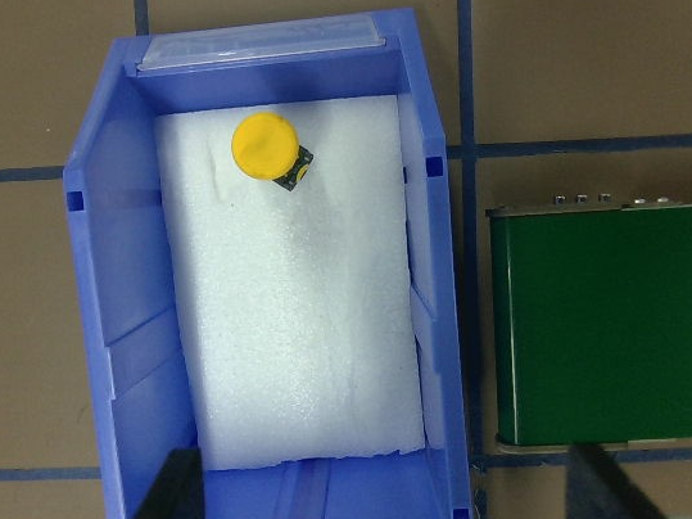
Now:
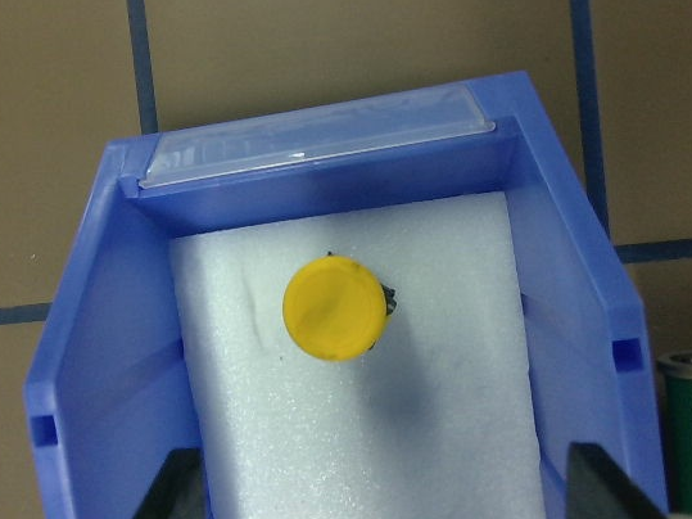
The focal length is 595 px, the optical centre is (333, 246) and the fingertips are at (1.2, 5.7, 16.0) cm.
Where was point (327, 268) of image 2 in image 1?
[261, 119]
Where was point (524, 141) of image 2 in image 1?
[401, 52]
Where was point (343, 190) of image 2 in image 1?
[281, 84]
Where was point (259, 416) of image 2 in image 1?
[215, 246]
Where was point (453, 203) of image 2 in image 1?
[361, 101]
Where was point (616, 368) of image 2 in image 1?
[427, 175]
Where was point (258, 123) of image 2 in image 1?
[223, 32]
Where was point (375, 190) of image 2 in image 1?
[305, 87]
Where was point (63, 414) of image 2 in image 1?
[88, 193]
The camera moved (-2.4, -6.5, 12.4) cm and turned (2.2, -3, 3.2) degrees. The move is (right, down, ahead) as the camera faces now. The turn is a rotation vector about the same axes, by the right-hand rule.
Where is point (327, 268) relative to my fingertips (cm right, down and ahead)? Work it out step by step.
Same point in image 1: (261, 119)
Lens distortion: small
With the camera's turn undone = (261, 119) rotated by (-2.2, 3, -3.2) degrees = (287, 147)
Parallax in y = 147 - 268 = -121 px
Pixels from centre = 147 - 246 = -99 px
Depth = (focal length * move down - pixels from centre * move ahead) / parallax = (595 * (-6.5) - (-99) * 12.4) / (-121) = (-3867.5 - (-1227.6)) / (-121) = -2639.9 / (-121) = 21.8 cm
Right of the camera = (x - centre x) * depth / focal length = (327 - 333) * 21.8 / 595 = -0.2 cm
Down from the camera = (y - centre y) * depth / focal length = (268 - 246) * 21.8 / 595 = 0.8 cm
Offset = (right, down, depth) - fingertips = (-0.2, 0.8, 21.8) - (1.2, 5.7, 16.0) = (-1.4, -4.9, 5.8) cm
Between the fingers? no
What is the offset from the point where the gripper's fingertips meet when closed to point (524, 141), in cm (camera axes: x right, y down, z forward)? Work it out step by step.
Same point in image 1: (401, 52)
Lens distortion: small
With the camera's turn undone = (401, 52) rotated by (-2.2, 3, -3.2) degrees = (421, 71)
Parallax in x = 421 - 524 = -103 px
Pixels from centre = 421 - 333 = 88 px
Depth = (focal length * move right - pixels from centre * move ahead) / parallax = (595 * (-2.4) - 88 * 12.4) / (-103) = (-1428 - 1091.2) / (-103) = -2519.2 / (-103) = 24.5 cm
Right of the camera = (x - centre x) * depth / focal length = (524 - 333) * 24.5 / 595 = 7.9 cm
Down from the camera = (y - centre y) * depth / focal length = (141 - 246) * 24.5 / 595 = -4.3 cm
Offset = (right, down, depth) - fingertips = (7.9, -4.3, 24.5) - (1.2, 5.7, 16.0) = (6.7, -10.0, 8.5) cm
Between the fingers? no
